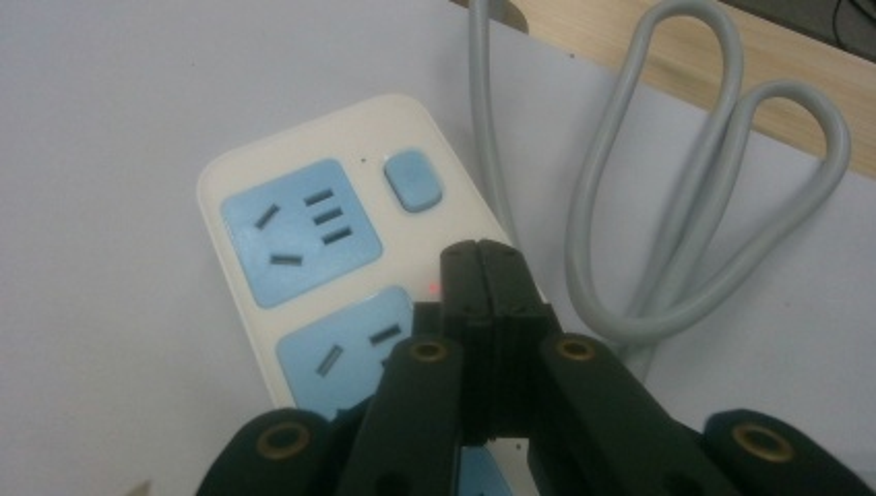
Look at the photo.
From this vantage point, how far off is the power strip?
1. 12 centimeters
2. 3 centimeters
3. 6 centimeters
1. 12 centimeters
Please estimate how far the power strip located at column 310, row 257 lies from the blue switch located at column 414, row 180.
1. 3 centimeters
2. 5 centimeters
1. 3 centimeters
